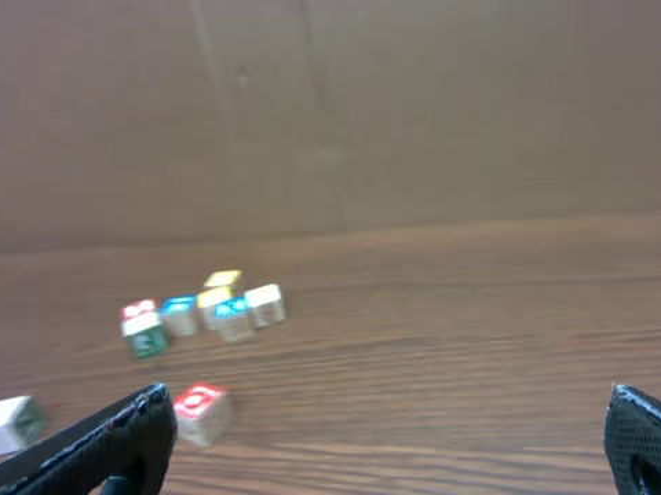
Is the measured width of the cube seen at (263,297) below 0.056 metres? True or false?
True
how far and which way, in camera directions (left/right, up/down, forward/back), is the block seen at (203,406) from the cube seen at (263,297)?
0.008 metres left, 0.064 metres down, 0.131 metres back
